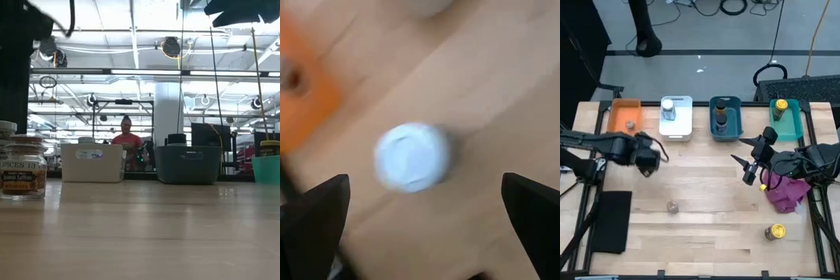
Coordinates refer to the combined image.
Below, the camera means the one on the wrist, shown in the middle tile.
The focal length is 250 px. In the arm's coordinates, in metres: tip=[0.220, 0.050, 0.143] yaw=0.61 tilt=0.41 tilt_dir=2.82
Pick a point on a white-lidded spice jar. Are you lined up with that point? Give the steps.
White-lidded spice jar: at (411, 156)
Going straight down, the gripper lands at: (435, 171)
Offset right in the image ~ -0.016 m
Offset up in the image ~ 0.009 m
Image right, in the arm's axes = (cos(yaw), sin(yaw)) = (cos(0.61), sin(0.61)) = (0.820, 0.573)
Image up, in the arm's axes = (-sin(yaw), cos(yaw)) = (-0.573, 0.820)
Move = offset right * image right + offset up * image up = -0.016 * (0.820, 0.573) + 0.009 * (-0.573, 0.820) = (-0.018, -0.002) m
Target = tip + move = (0.220, 0.050) + (-0.018, -0.002) = (0.202, 0.048) m
Length of the move = sqrt((-0.018)**2 + (-0.002)**2) = 0.018 m
Lined up (within 0.02 m)? 0.018 < 0.02, so yes
